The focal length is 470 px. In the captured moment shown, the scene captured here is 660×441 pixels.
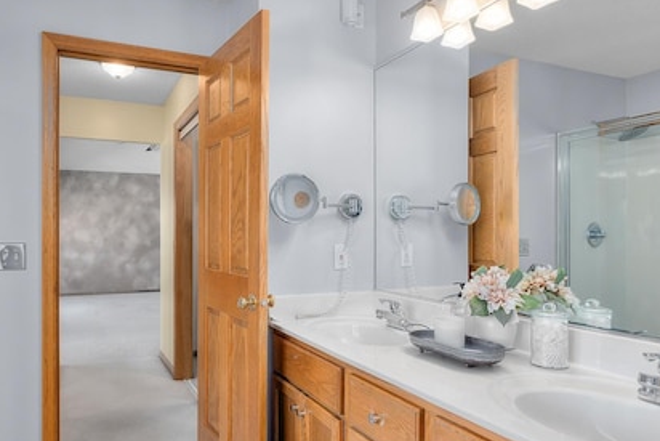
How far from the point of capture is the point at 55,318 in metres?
2.07

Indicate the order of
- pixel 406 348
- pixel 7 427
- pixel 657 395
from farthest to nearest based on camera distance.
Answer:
pixel 7 427 > pixel 406 348 > pixel 657 395

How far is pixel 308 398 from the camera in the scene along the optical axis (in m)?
1.70

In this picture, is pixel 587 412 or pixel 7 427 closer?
pixel 587 412

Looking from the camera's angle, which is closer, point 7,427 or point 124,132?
point 7,427

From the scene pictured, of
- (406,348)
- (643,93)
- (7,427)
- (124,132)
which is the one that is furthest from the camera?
(124,132)

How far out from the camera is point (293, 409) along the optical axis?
71.3 inches

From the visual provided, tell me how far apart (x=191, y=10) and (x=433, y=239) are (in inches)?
68.6

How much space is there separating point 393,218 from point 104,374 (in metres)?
3.06

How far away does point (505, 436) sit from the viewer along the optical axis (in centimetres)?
95

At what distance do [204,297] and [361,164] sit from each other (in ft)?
3.40

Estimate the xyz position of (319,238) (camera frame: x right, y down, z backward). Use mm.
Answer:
(-61, 87, -2249)

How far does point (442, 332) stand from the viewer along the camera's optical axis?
1538 millimetres

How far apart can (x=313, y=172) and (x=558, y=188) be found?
3.43 ft

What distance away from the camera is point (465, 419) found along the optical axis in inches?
41.6

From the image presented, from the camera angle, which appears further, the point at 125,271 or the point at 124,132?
the point at 125,271

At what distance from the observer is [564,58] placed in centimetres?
159

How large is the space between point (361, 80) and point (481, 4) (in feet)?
2.25

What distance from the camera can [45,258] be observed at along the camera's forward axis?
2.06 meters

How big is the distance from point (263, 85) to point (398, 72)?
81 cm

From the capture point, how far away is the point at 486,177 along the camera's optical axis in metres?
1.85

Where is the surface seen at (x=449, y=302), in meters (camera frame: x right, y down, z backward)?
(0.46, 0.33, -1.93)

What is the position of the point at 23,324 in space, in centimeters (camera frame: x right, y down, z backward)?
(-146, 49, -201)
